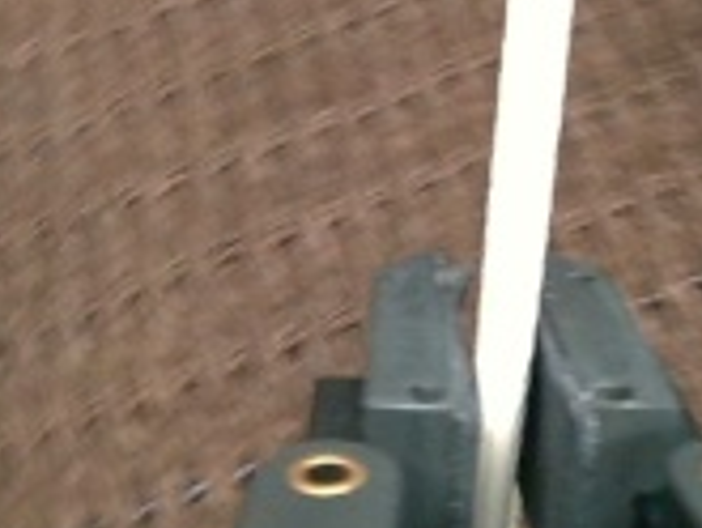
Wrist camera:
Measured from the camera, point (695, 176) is 0.218 meters away.
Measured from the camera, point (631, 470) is 0.075 meters away.
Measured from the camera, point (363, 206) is 0.223 meters away.
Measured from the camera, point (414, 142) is 0.229 meters away.
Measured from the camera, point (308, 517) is 0.066 meters away.
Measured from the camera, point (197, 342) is 0.213 meters away.
